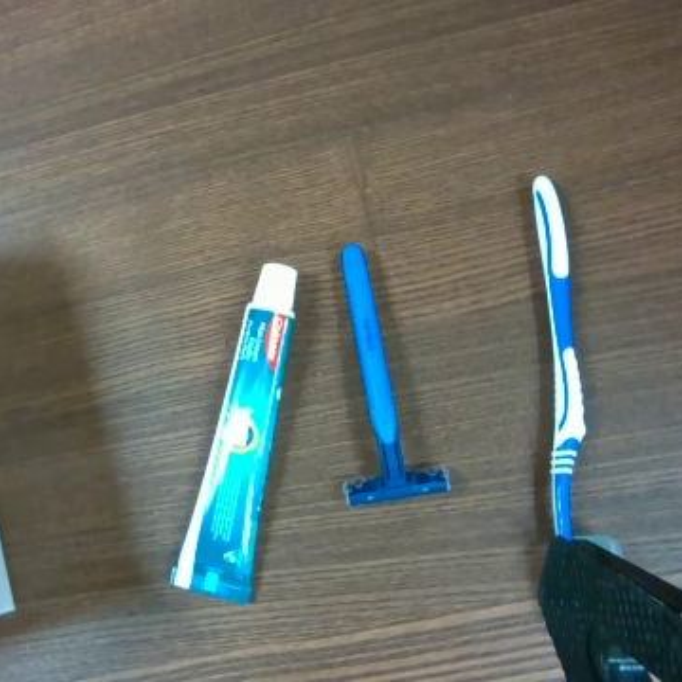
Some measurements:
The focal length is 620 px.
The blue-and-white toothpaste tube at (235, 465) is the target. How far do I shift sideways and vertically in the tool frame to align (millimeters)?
It's 12 millimeters to the left and 84 millimeters down.
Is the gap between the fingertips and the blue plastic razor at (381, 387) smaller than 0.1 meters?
No.
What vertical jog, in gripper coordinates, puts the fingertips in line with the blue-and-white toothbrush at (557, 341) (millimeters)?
The gripper's vertical error to the blue-and-white toothbrush at (557, 341), expressed in its own frame, is 35 millimeters down.
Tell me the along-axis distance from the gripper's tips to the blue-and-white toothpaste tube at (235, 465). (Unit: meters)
0.141 meters forward.
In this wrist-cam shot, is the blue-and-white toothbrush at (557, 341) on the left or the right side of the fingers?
Right.
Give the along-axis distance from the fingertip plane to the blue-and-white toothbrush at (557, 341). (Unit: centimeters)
Something like 15.9 centimeters.
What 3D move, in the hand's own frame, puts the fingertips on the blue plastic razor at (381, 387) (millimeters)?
In the end effector's own frame, reaching the blue plastic razor at (381, 387) takes a move of 48 millimeters to the right, 52 millimeters down and 151 millimeters forward.
